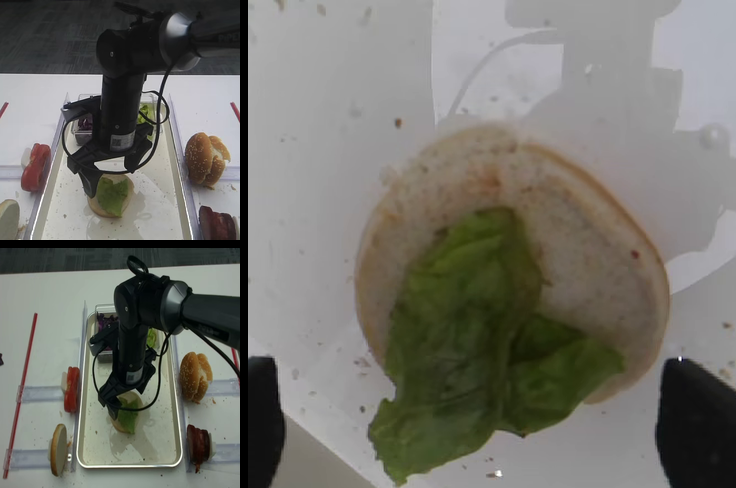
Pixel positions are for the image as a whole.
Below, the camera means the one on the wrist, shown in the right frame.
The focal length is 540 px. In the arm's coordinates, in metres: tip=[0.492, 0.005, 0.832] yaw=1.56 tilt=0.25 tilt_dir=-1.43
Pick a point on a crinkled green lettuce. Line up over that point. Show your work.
Crinkled green lettuce: pixel (466, 335)
Spot straight below the gripper: (494, 336)
Error right in the picture ≈ -0.008 m
Error up in the picture ≈ 0.000 m
Picture right, in the arm's axes = (cos(yaw), sin(yaw)) = (cos(1.56), sin(1.56)) = (0.011, 1.000)
Picture up, in the arm's axes = (-sin(yaw), cos(yaw)) = (-1.000, 0.011)
Move = error right × picture right + error up × picture up = -0.008 × (0.011, 1.000) + 0.000 × (-1.000, 0.011) = (0.000, -0.008) m
Goal = tip + move = (0.492, 0.005) + (0.000, -0.008) = (0.492, -0.003) m
Distance to move = √(0.000² + (-0.008)²) = 0.008 m
Already lined up (within 0.02 m)? 0.008 < 0.02, so yes
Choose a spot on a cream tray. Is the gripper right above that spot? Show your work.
Cream tray: pixel (280, 134)
Spot straight below the gripper: (494, 336)
Error right in the picture ≈ -0.069 m
Error up in the picture ≈ 0.044 m
Picture right, in the arm's axes = (cos(yaw), sin(yaw)) = (cos(1.56), sin(1.56)) = (0.011, 1.000)
Picture up, in the arm's axes = (-sin(yaw), cos(yaw)) = (-1.000, 0.011)
Move = error right × picture right + error up × picture up = -0.069 × (0.011, 1.000) + 0.044 × (-1.000, 0.011) = (-0.045, -0.069) m
Goal = tip + move = (0.492, 0.005) + (-0.045, -0.069) = (0.447, -0.064) m
Distance to move = √((-0.045)² + (-0.069)²) = 0.082 m
Lined up (within 0.02 m)? 0.082 ≥ 0.02, so no
